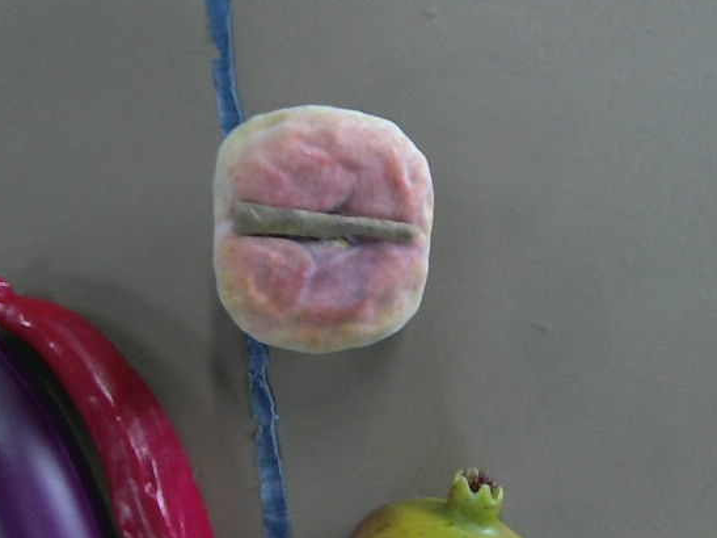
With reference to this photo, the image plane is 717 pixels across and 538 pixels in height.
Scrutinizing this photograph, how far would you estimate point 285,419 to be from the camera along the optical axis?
230mm

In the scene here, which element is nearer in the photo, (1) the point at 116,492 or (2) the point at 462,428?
(1) the point at 116,492

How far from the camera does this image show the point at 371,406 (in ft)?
0.754

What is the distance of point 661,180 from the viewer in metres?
0.230

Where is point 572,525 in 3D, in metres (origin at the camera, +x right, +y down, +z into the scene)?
(0.080, 0.096, 0.227)

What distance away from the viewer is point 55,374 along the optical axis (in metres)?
0.225

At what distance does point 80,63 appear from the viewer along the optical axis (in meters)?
0.236

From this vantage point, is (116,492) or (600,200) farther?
(600,200)

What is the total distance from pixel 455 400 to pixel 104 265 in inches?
5.70

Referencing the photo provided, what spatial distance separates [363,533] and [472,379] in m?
0.070

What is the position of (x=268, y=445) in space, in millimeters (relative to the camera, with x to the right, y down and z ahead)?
(-35, 67, 230)

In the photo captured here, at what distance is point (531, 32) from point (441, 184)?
0.067 m

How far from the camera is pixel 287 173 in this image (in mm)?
165

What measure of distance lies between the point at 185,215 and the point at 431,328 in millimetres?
104

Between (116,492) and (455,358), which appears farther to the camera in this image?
(455,358)

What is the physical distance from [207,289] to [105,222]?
0.048 m

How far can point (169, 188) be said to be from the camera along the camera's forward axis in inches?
9.20

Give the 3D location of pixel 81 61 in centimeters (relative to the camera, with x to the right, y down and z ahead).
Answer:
(-10.8, -8.1, 23.6)

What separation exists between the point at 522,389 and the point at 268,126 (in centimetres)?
13.5

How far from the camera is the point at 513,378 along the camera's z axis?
0.751ft

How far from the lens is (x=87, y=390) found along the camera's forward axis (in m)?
0.208
